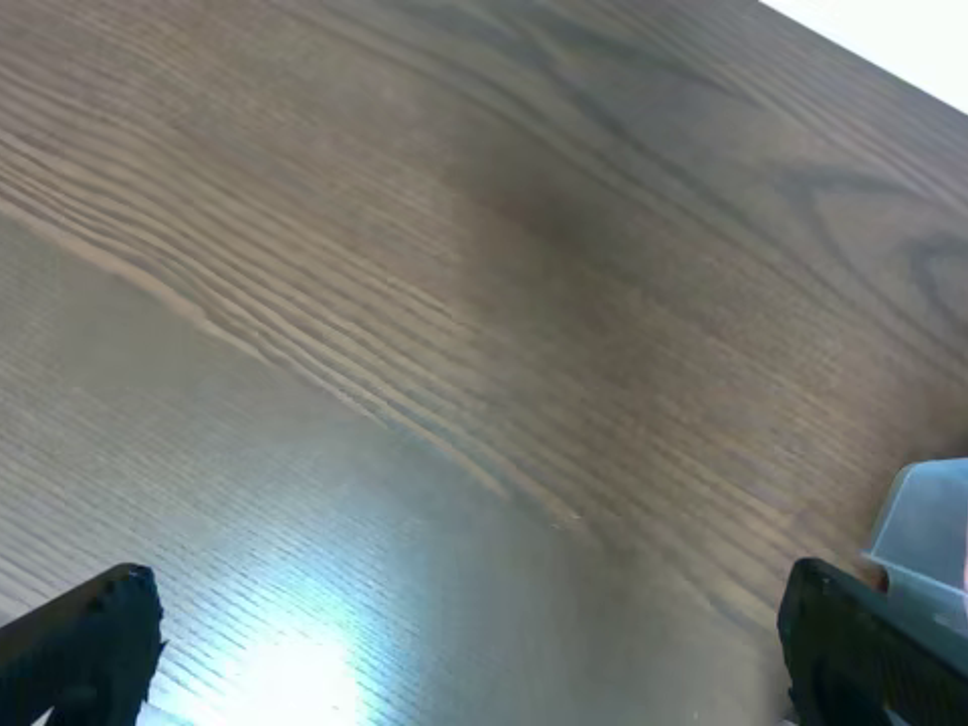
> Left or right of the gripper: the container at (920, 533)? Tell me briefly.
Right for the container at (920, 533).
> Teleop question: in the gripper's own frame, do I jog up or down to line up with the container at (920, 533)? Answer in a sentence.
The gripper should go down.
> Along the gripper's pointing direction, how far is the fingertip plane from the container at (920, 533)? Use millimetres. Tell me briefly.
Looks like 219 mm.
